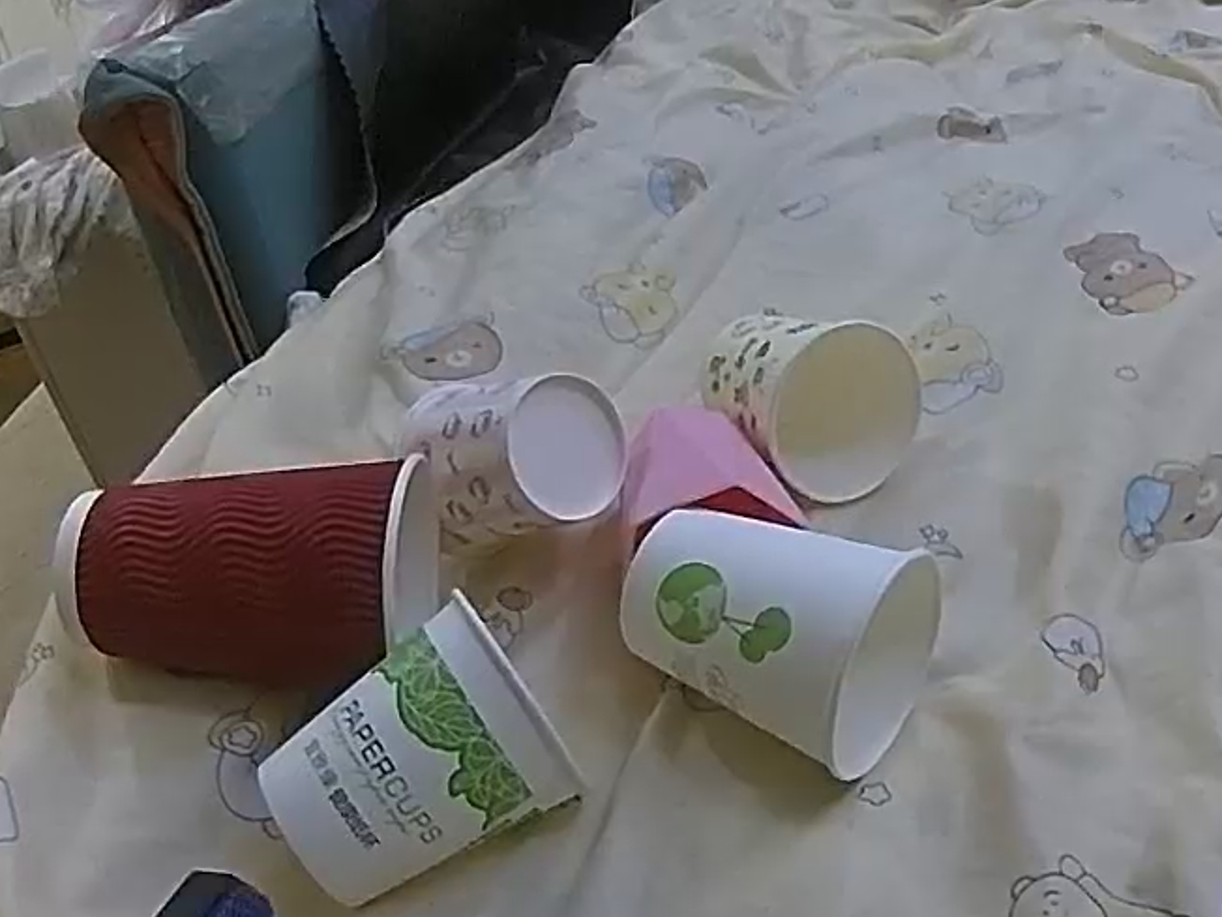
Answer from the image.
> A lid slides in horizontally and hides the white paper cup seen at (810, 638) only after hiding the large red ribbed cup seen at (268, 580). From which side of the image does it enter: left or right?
left
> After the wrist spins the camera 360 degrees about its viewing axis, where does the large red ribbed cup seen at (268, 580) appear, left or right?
left
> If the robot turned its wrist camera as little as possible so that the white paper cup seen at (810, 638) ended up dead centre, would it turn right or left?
right
